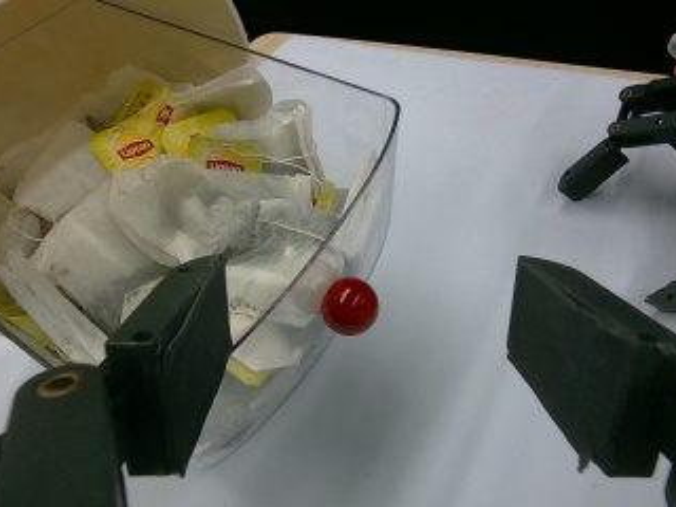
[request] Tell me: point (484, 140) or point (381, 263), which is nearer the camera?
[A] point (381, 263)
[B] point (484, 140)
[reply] [A] point (381, 263)
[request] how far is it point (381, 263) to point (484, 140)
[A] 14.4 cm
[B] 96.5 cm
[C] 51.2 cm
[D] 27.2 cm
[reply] [A] 14.4 cm
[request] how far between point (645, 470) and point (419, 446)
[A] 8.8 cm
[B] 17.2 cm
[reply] [B] 17.2 cm
